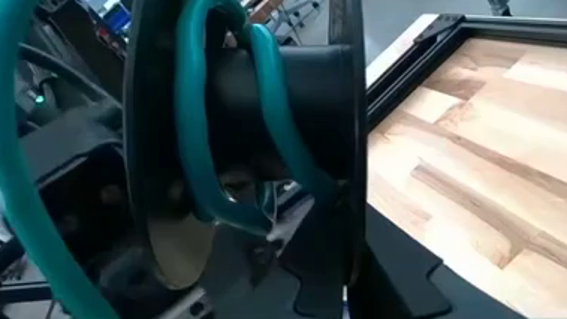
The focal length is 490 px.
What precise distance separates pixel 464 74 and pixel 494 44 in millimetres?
57

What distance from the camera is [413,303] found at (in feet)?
0.207

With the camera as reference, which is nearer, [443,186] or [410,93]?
[443,186]

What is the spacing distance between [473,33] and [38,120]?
1.906ft

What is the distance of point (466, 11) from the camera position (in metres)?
2.599

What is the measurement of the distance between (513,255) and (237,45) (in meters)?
0.330

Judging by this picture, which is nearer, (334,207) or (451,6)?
(334,207)

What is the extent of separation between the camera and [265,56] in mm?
109

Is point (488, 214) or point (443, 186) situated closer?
point (488, 214)

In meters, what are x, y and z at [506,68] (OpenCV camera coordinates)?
(0.259, -0.106, 0.548)

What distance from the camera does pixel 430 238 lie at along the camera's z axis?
1.460 ft

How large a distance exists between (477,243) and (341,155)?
337mm

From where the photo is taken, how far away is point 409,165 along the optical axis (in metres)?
0.546

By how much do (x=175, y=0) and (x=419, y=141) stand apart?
49.5 centimetres

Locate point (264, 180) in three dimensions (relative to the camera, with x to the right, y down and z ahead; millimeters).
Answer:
(-5, 5, 119)

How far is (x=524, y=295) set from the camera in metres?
0.340

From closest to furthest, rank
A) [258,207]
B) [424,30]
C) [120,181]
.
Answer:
[258,207]
[120,181]
[424,30]

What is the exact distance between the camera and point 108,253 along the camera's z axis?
19.7cm

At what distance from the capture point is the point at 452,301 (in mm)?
62

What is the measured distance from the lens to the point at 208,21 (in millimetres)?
111

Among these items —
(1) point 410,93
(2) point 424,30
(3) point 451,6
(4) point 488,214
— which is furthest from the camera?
(3) point 451,6

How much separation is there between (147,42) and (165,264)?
0.048m

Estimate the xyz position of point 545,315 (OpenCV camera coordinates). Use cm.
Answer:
(17.4, 10.3, 31.9)
